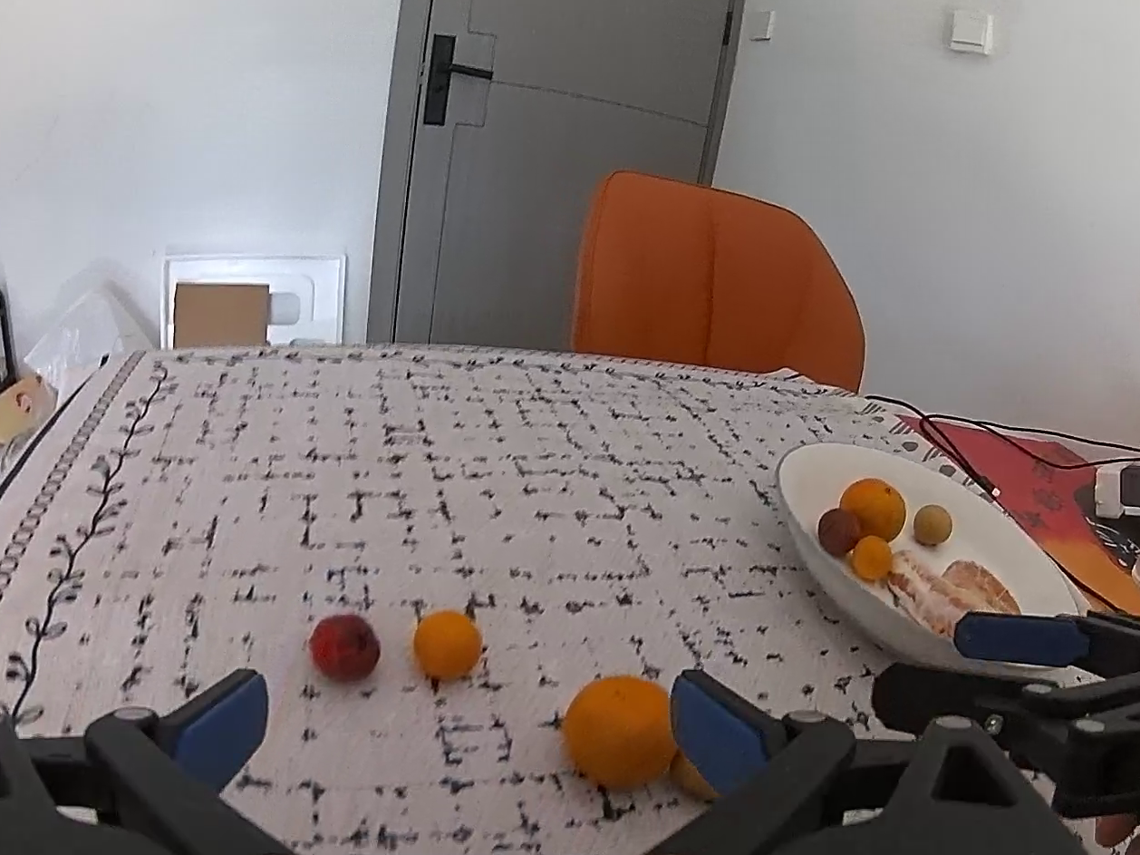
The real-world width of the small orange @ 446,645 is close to 0.025 m.
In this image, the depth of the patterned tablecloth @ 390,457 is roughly 0.368 m.
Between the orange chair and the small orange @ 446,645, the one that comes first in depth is the small orange.
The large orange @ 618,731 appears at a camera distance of 0.192 m.
